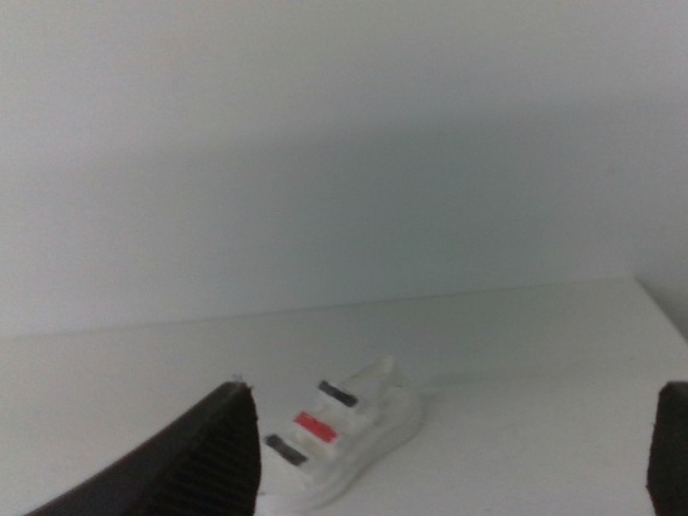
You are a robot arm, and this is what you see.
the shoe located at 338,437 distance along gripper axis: 0.247 metres
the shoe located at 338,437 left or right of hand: left
